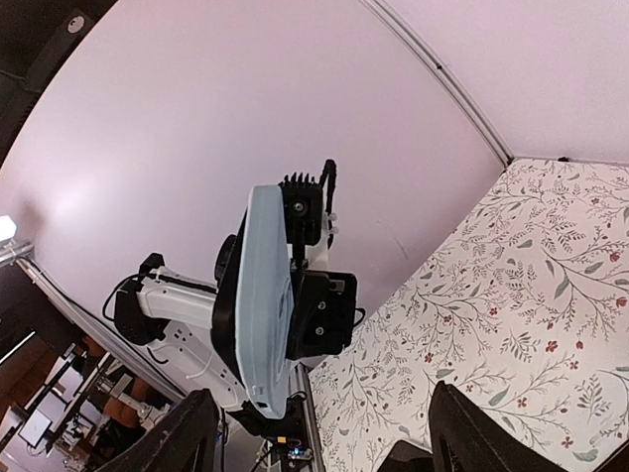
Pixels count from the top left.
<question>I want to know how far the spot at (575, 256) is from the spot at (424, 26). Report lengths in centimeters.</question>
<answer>53.9 cm</answer>
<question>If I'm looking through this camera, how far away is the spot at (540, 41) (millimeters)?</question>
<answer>386 mm</answer>
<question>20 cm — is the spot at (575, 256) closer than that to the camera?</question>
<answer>no</answer>
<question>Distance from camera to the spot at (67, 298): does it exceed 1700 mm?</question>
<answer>no</answer>
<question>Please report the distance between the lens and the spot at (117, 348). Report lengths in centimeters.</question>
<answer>72.8 cm</answer>
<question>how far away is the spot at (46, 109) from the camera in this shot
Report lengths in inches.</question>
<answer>23.2 in</answer>
